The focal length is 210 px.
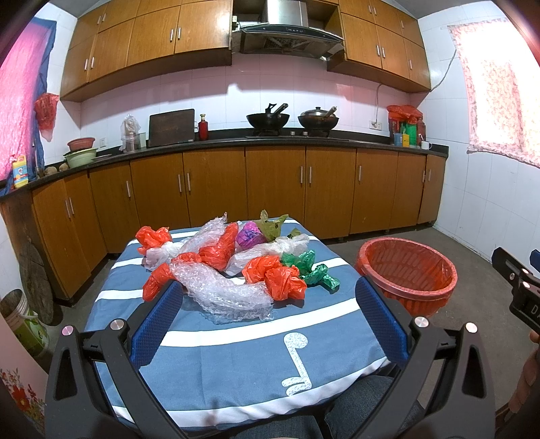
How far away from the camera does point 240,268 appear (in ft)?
1.279

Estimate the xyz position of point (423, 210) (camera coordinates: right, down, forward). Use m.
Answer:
(1.411, -0.077, 1.536)

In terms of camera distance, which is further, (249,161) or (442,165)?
(442,165)

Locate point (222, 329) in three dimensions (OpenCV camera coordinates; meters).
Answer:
(-0.071, 0.162, 0.272)

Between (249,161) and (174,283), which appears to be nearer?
(174,283)

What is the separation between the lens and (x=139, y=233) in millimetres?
406

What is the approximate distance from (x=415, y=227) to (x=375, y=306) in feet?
6.937

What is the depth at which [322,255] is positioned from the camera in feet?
1.514

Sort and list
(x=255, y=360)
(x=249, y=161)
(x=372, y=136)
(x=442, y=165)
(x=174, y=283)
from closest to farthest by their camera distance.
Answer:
(x=174, y=283) → (x=255, y=360) → (x=249, y=161) → (x=442, y=165) → (x=372, y=136)

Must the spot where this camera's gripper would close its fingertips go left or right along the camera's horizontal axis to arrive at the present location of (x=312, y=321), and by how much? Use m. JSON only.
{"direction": "right", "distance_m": 0.065}

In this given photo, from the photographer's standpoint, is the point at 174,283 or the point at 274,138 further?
the point at 274,138

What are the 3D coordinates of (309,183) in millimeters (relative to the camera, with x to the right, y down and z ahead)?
(254, -229, 1293)

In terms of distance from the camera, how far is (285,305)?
322 millimetres

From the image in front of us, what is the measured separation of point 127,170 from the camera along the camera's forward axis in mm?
1062

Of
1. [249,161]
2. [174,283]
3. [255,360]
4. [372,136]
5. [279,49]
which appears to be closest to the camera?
[174,283]

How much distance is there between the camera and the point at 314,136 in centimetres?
143.3

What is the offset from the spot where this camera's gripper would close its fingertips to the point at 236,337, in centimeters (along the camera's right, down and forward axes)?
(-4.7, 13.2, 12.9)

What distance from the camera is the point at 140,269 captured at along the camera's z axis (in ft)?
1.335

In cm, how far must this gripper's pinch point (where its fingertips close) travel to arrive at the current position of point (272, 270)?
20.4

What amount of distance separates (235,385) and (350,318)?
19.9 cm

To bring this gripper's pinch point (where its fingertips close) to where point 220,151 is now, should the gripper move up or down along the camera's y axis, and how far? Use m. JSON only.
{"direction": "up", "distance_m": 0.428}

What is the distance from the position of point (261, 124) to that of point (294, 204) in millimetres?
590

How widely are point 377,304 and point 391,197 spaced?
5.367ft

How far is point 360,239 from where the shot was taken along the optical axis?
1.524 metres

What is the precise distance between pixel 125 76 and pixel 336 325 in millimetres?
2015

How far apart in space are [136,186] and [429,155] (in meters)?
2.257

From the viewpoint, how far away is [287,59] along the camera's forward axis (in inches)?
56.53
